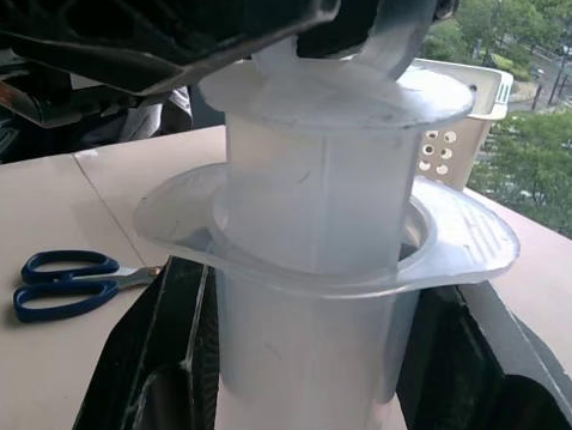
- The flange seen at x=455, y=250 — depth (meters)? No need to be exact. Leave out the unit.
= 0.07
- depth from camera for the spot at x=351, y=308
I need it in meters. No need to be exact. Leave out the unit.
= 0.07
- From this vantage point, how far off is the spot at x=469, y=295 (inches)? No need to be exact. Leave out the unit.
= 3
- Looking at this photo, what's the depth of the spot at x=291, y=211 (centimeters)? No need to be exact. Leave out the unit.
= 6
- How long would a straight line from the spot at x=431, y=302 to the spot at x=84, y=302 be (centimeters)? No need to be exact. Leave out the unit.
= 30
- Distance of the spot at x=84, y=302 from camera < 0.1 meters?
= no
